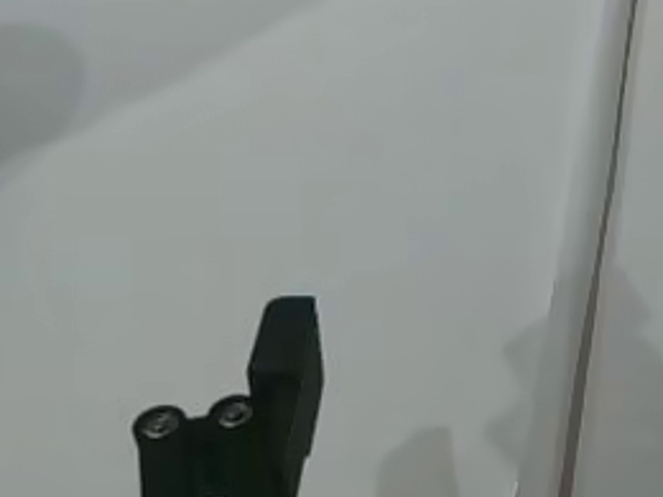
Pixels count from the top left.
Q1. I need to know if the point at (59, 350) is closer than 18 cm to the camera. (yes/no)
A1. No.

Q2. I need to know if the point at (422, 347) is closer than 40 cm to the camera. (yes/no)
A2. Yes.

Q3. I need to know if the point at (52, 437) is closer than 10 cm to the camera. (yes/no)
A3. No.

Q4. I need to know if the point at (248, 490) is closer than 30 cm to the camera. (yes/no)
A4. Yes.

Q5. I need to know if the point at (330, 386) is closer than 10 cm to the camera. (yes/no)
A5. No.

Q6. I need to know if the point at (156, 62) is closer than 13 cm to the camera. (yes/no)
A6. No.

